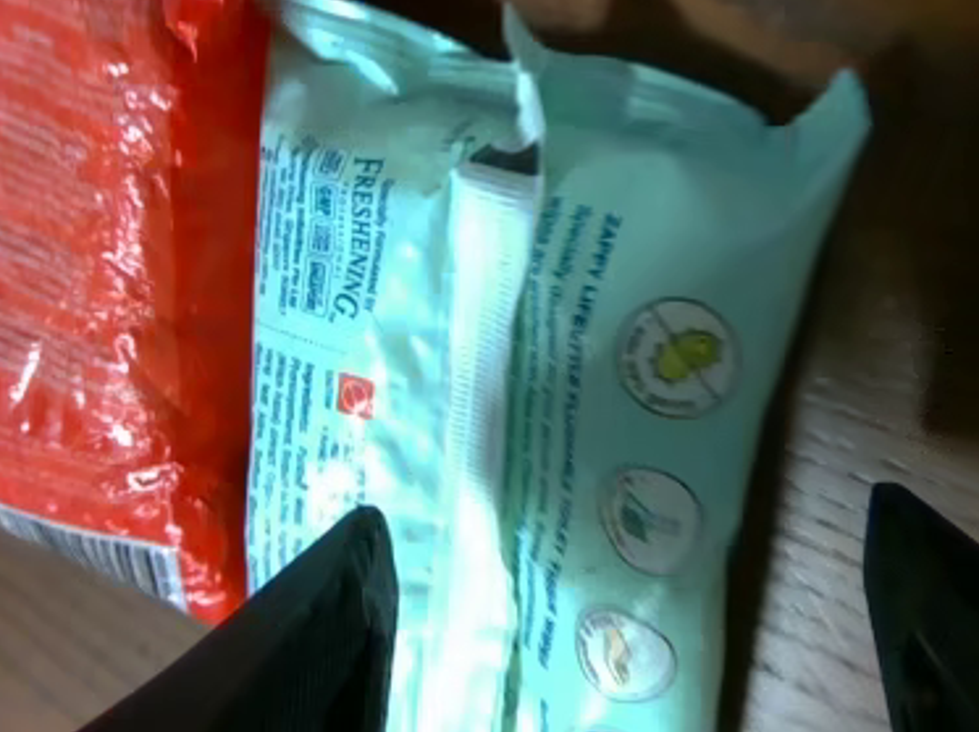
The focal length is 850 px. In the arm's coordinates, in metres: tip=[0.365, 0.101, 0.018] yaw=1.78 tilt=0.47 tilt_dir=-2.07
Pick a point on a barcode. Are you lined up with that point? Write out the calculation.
Barcode: pixel (135, 562)
Going straight down, the gripper lands at: (612, 564)
Offset right in the picture ~ -0.083 m
Offset up in the picture ~ -0.018 m
Picture right, in the arm's axes = (cos(yaw), sin(yaw)) = (cos(1.78), sin(1.78)) = (-0.208, 0.978)
Picture up, in the arm's axes = (-sin(yaw), cos(yaw)) = (-0.978, -0.208)
Move = offset right * picture right + offset up * picture up = -0.083 * (-0.208, 0.978) + (-0.018) * (-0.978, -0.208) = (0.035, -0.077) m
Target = tip + move = (0.365, 0.101) + (0.035, -0.077) = (0.400, 0.024) m
Distance to move = sqrt(0.035**2 + (-0.077)**2) = 0.085 m
Lined up (within 0.02 m)? 0.085 >= 0.02, so no
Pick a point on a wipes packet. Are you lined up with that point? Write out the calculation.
Wipes packet: pixel (397, 127)
Going straight down, the gripper lands at: (612, 564)
Offset right in the picture ~ -0.032 m
Offset up in the picture ~ 0.049 m
Picture right, in the arm's axes = (cos(yaw), sin(yaw)) = (cos(1.78), sin(1.78)) = (-0.208, 0.978)
Picture up, in the arm's axes = (-sin(yaw), cos(yaw)) = (-0.978, -0.208)
Move = offset right * picture right + offset up * picture up = -0.032 * (-0.208, 0.978) + 0.049 * (-0.978, -0.208) = (-0.041, -0.041) m
Target = tip + move = (0.365, 0.101) + (-0.041, -0.041) = (0.324, 0.060) m
Distance to move = sqrt((-0.041)**2 + (-0.041)**2) = 0.058 m
Lined up (within 0.02 m)? 0.058 >= 0.02, so no
